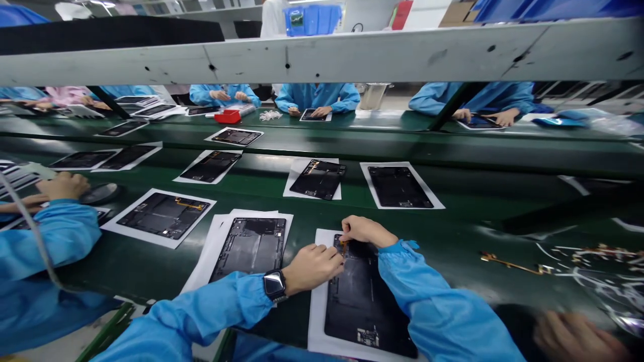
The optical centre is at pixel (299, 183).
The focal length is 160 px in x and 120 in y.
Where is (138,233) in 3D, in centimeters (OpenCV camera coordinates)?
(-46.6, 19.1, 45.2)

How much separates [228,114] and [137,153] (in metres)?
0.53

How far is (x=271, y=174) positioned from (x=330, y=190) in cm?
24.8

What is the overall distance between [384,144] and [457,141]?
35.2 centimetres

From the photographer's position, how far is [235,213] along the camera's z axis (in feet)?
1.59

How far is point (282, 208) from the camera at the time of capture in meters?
0.49

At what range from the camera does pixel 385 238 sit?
0.31 metres

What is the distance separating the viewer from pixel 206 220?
476 mm

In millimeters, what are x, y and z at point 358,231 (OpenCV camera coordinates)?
(128, 136, 338)

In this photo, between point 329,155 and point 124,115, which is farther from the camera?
point 124,115

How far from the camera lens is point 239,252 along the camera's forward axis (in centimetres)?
39.7

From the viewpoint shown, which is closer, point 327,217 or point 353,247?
point 353,247

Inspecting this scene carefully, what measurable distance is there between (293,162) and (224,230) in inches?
16.29

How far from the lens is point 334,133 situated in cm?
93.2

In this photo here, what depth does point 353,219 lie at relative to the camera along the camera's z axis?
1.242 ft

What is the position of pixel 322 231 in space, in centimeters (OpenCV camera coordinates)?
(6.2, 17.2, 42.2)

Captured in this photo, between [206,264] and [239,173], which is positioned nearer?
[206,264]

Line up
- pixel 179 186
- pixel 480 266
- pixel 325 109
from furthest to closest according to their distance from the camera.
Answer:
pixel 325 109
pixel 179 186
pixel 480 266

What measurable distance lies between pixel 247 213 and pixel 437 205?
59.0 centimetres

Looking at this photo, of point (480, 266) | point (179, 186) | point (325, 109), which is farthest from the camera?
point (325, 109)

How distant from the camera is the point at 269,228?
0.43m

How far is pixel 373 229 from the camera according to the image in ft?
1.08

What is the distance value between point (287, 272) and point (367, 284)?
190 mm
